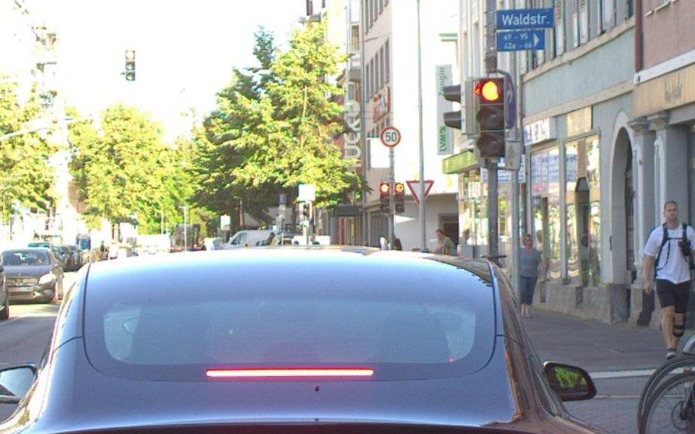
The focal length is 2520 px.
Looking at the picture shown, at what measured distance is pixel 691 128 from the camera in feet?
123

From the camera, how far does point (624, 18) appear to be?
43.4m

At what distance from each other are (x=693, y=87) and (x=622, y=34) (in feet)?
24.7

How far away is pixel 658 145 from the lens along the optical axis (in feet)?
129

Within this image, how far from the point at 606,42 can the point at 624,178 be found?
3.14 meters

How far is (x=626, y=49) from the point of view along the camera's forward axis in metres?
43.5

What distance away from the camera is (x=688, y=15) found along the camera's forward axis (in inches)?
1478

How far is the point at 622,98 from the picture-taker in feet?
145

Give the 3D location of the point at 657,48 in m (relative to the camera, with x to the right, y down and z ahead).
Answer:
(4.94, -2.67, 40.35)

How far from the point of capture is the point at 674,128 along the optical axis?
128ft

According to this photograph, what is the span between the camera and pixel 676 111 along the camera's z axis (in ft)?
123

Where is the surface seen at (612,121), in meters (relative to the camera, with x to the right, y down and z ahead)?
(4.73, -1.69, 45.14)

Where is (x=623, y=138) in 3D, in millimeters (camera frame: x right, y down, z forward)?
(4811, -1368, 44121)

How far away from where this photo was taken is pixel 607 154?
4614 cm
